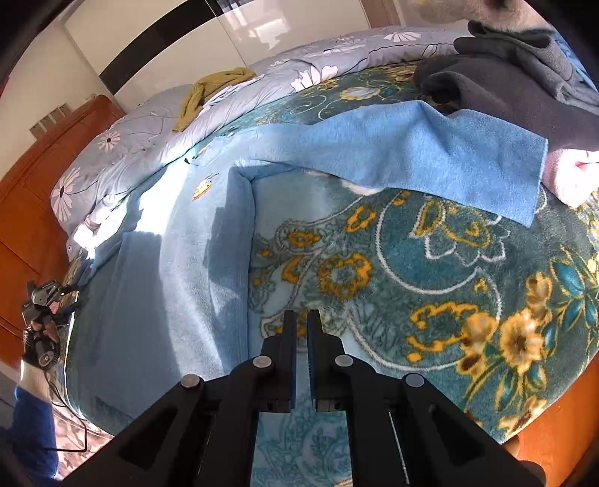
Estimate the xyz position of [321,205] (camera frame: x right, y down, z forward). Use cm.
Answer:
(2.0, -4.7, 20.3)

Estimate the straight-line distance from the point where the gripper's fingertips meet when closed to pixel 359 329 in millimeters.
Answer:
38

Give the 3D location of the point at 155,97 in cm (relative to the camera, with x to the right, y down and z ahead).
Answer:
(-91.4, -102.7, 98.8)

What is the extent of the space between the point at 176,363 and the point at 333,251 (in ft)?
0.56

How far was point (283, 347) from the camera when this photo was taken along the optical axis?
0.08 metres

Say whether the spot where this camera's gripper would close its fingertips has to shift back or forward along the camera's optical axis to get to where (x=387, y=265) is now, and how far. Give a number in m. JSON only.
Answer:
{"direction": "forward", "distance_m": 0.022}

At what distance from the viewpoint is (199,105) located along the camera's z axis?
0.51m

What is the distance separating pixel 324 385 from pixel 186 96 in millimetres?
745

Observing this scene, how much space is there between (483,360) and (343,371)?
102 mm

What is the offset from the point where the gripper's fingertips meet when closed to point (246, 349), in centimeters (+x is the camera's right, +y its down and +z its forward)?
(-4.0, 3.2, 3.0)

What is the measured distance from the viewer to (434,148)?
154mm

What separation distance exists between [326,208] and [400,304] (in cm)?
10.6

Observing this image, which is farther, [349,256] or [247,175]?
[247,175]

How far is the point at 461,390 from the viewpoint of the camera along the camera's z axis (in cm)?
9.1

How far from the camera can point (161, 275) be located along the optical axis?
0.802 feet

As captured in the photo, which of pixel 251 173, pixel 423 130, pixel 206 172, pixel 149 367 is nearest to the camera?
pixel 423 130

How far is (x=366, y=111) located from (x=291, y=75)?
402 millimetres

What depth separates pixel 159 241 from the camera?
11.72 inches

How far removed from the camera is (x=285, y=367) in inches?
2.86

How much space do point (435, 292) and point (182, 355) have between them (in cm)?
20.7

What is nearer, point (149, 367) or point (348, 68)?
point (149, 367)

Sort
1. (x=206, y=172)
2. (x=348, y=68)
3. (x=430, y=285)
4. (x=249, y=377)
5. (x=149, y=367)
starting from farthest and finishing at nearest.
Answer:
1. (x=348, y=68)
2. (x=206, y=172)
3. (x=149, y=367)
4. (x=430, y=285)
5. (x=249, y=377)

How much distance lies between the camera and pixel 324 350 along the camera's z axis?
0.264ft

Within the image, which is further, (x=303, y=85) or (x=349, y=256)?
(x=303, y=85)

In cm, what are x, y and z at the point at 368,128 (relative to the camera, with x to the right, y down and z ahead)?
(7.0, -12.9, 19.7)

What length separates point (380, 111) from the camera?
0.18 meters

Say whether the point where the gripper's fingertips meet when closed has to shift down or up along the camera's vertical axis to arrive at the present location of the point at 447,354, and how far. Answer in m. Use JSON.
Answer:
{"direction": "down", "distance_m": 0.020}
